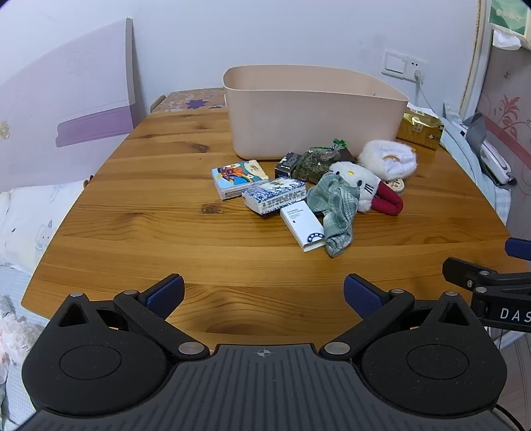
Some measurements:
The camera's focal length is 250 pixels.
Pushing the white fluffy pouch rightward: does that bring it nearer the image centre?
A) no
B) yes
A
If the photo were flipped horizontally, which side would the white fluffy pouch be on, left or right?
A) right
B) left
B
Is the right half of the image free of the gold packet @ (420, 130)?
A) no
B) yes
A
